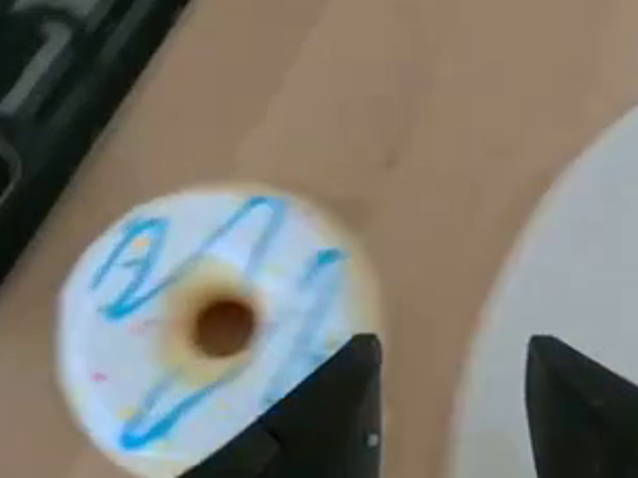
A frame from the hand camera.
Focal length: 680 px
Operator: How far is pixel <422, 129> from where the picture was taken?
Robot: About 22.4 centimetres from the camera.
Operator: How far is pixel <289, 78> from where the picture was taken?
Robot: About 23.7 centimetres from the camera.
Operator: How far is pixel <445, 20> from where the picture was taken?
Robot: About 24.5 centimetres from the camera.
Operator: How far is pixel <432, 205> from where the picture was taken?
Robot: About 21.1 centimetres from the camera.
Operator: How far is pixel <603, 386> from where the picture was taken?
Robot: About 8.4 centimetres from the camera.
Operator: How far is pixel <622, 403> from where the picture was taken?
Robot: About 7.9 centimetres from the camera.
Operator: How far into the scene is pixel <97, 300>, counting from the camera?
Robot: It's about 17.2 centimetres away.
